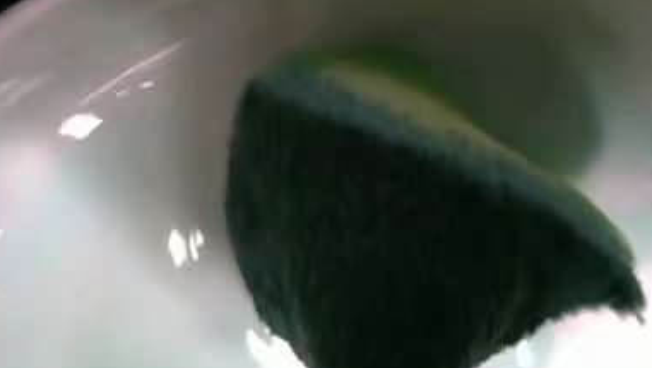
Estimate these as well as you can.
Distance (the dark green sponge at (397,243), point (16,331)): 7.6 centimeters
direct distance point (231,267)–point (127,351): 2.8 centimeters
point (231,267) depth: 10.3 centimeters
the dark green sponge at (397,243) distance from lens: 8.4 centimeters
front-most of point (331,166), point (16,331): point (331,166)
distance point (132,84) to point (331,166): 3.8 centimeters
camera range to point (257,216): 9.4 centimeters
